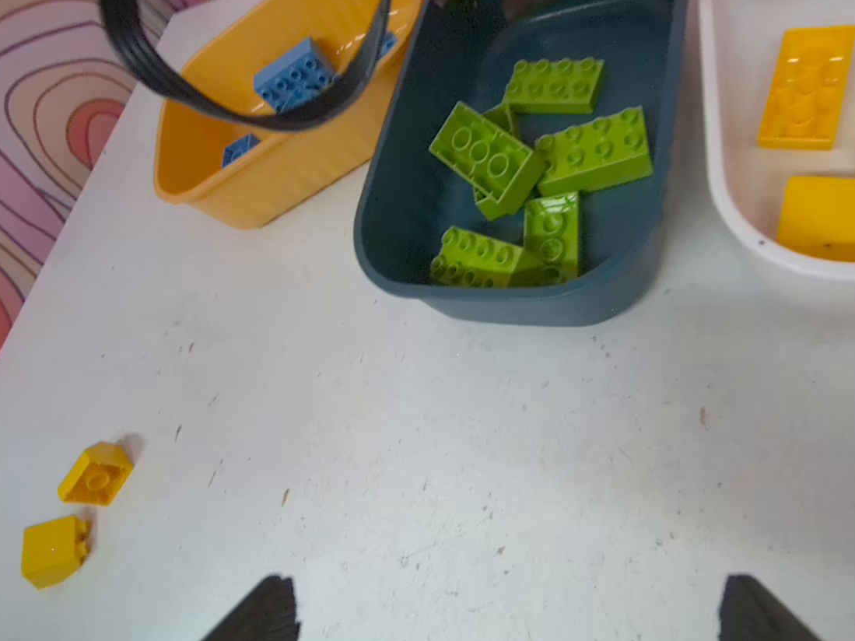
How far forward is the teal tub seen at (510, 302), measured from the fingertips along where the gripper points (cm)? Leave out the unit. -> 14.5
Could you work out how far sideways the hand needs to shift to line up with the teal tub seen at (510, 302) (cm)? Leave out the unit. Use signs: + is left. -> -0.7
